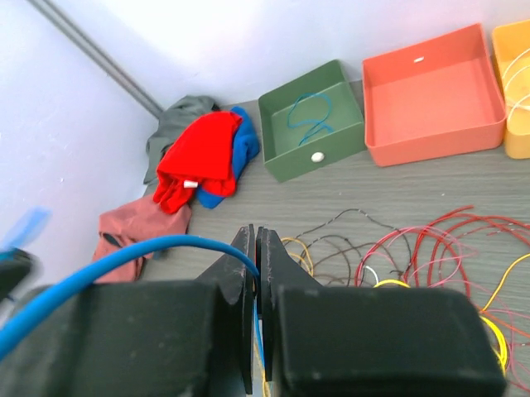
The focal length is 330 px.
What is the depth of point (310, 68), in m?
0.664
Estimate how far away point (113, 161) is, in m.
0.826
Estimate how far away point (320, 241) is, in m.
0.521
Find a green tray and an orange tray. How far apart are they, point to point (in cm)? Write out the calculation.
Green tray: at (287, 160), depth ≈ 57.1 cm
Orange tray: at (435, 105), depth ≈ 53.8 cm
Offset in the image plane ≈ 26.1 cm
Depth offset = 57.1 - 53.8 = 3.3 cm
Straight-line distance = sqrt(offset in the image plane^2 + depth offset^2) = sqrt(26.1^2 + 3.3^2) = 26.3 cm
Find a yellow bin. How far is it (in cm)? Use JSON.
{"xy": [510, 37], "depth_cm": 48.2}
